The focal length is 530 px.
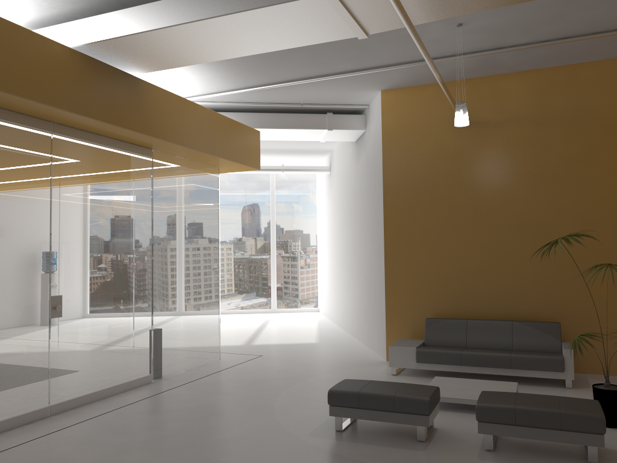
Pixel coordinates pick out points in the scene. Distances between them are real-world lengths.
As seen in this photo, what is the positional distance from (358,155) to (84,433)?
7277mm

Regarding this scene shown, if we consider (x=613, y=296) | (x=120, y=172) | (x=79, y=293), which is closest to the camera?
(x=79, y=293)

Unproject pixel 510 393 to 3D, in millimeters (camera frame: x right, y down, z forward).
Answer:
(1879, 1514, 4981)

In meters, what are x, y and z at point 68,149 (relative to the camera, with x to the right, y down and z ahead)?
(-2.81, -0.97, 6.27)

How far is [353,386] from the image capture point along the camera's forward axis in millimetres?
5343

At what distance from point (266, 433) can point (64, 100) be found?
13.1 feet

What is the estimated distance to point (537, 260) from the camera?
794 cm

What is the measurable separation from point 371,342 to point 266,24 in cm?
631

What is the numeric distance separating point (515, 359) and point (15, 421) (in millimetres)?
5930

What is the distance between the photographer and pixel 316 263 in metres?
16.9

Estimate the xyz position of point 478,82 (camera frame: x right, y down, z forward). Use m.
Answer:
(2.67, -2.34, 8.37)

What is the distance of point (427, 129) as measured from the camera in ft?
28.4

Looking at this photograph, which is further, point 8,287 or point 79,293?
point 79,293

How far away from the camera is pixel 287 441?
4.99m

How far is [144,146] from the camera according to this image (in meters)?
7.45

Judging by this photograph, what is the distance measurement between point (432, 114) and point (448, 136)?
45 cm

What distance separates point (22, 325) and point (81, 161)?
2010mm

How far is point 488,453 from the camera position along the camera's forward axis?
4.63 metres

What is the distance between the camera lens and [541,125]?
7.99 metres

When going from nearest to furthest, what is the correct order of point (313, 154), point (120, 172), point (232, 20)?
point (232, 20) → point (120, 172) → point (313, 154)

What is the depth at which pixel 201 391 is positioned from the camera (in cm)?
692

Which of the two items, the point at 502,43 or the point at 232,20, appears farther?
the point at 502,43
